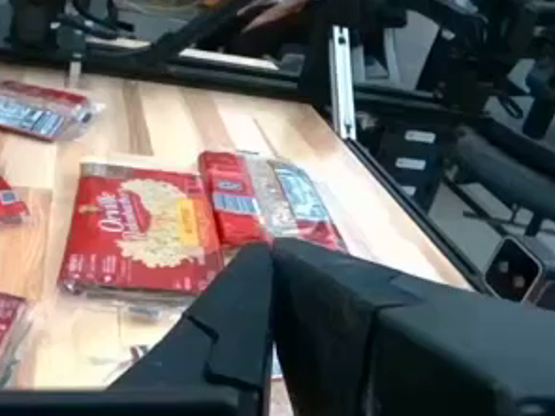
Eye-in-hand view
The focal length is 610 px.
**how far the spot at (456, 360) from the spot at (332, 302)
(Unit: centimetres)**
2.7 centimetres

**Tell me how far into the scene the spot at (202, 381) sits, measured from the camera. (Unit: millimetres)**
62 millimetres

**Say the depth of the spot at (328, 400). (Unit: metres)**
0.067 metres

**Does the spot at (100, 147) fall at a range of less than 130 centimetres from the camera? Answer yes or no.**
yes

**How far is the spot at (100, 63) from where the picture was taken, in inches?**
27.7 inches

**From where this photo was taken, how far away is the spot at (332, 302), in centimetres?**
7.7 centimetres

